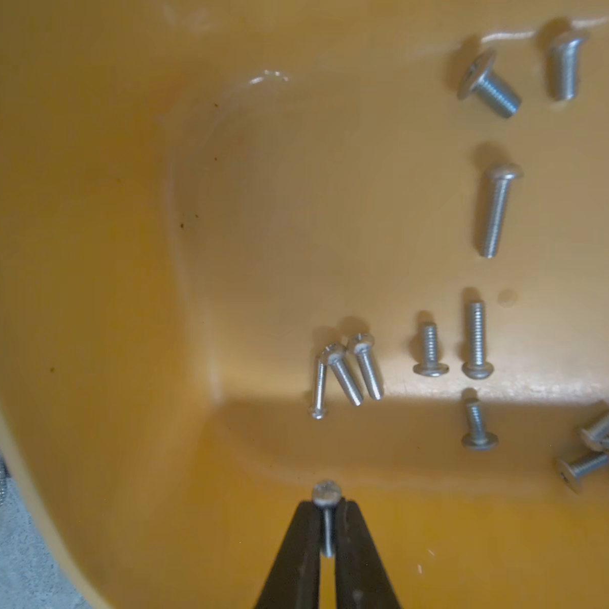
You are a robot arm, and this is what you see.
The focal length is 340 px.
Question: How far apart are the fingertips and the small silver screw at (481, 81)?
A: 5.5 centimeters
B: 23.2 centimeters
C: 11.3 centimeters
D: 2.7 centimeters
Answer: C

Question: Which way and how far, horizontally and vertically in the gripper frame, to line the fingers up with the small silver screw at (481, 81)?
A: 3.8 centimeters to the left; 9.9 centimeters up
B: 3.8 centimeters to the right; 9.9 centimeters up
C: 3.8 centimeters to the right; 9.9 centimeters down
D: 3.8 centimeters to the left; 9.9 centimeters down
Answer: B

